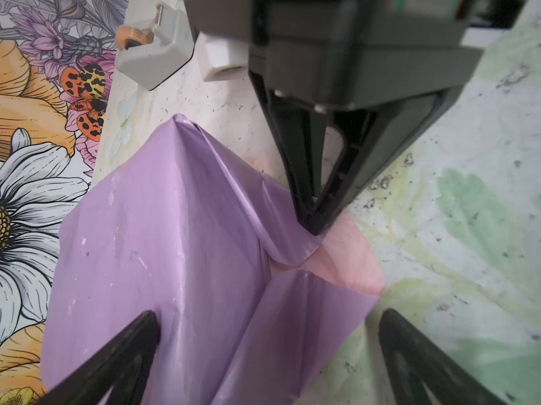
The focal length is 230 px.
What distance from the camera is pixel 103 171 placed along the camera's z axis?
0.406 meters

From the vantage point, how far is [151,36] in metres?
0.281

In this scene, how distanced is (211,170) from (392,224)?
0.098 meters

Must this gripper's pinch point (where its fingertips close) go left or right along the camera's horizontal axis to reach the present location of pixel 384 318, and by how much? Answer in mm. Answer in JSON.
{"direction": "right", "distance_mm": 49}

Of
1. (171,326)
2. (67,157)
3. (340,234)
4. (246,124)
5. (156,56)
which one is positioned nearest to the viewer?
(171,326)

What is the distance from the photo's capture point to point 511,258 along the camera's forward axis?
0.092 m

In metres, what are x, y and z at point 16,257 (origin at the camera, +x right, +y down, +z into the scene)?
(-0.434, 0.089, 0.393)

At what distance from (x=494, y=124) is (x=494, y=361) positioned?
92 mm

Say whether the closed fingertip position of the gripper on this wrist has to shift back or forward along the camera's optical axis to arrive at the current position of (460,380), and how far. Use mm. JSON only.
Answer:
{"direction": "back", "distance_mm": 33}

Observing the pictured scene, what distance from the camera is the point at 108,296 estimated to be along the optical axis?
0.432ft

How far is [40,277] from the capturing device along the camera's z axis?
417 millimetres

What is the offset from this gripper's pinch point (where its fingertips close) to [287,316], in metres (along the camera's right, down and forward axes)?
(0.010, 0.009, 0.029)

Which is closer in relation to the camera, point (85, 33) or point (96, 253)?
point (96, 253)

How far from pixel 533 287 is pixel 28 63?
67.7cm

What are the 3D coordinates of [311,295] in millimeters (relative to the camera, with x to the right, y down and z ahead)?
(24, 50, 134)

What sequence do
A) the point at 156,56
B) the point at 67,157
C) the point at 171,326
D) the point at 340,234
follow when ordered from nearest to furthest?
the point at 171,326, the point at 340,234, the point at 156,56, the point at 67,157

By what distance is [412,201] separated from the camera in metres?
0.115

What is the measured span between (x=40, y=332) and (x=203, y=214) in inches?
21.03

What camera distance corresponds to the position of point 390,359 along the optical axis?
0.310 ft

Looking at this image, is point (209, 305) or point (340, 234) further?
point (340, 234)

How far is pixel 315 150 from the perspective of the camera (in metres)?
0.114

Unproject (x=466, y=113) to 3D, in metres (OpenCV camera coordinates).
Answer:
(0.093, -0.039, 0.107)

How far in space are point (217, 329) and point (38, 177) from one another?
517 mm

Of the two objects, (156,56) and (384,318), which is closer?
(384,318)

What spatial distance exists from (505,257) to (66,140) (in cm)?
62.5

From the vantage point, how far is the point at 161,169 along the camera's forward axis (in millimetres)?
116

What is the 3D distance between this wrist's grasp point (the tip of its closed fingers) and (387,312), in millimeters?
50
